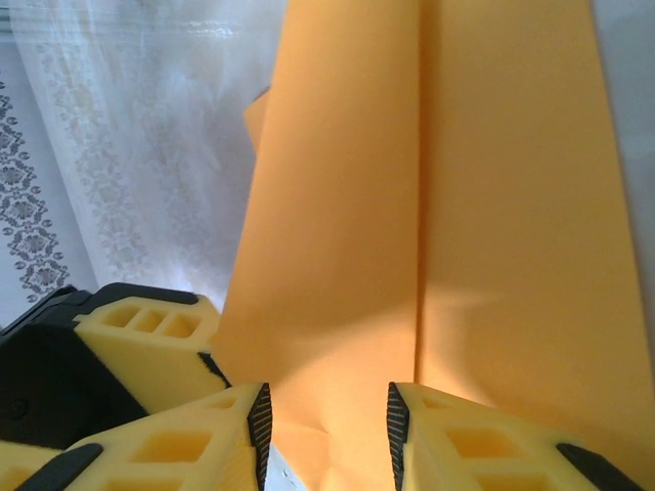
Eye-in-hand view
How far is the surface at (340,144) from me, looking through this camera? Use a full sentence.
From the viewpoint of this photo, the surface at (340,144) is 9.3 cm away.
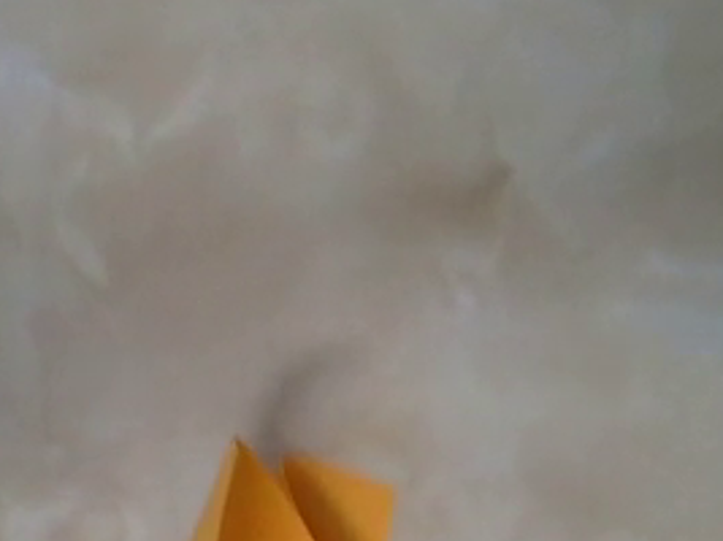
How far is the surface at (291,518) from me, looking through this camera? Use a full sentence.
From the viewpoint of this photo, the surface at (291,518) is 18.0 cm away.
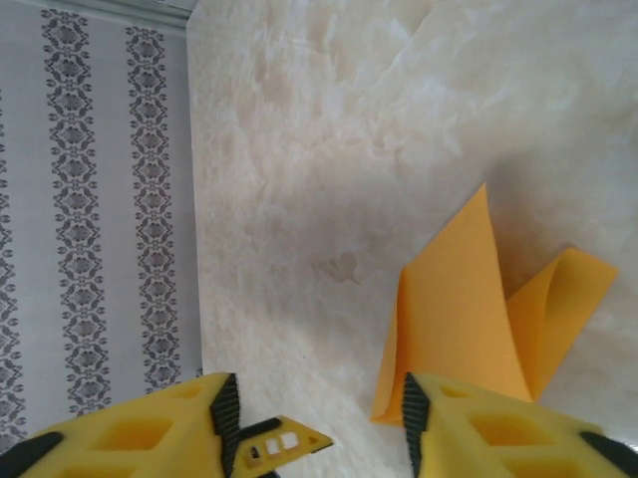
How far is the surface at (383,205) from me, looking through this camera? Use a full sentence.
From the viewpoint of this photo, the surface at (383,205) is 29.1 cm away.
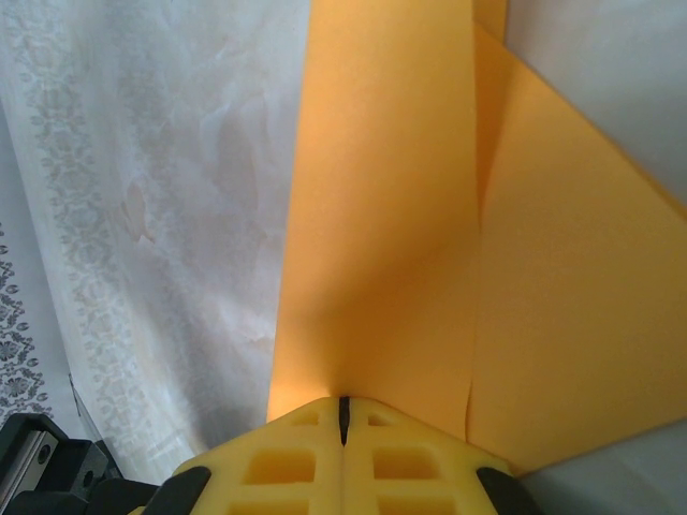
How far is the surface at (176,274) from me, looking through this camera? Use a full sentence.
From the viewpoint of this photo, the surface at (176,274) is 16.8 cm away.
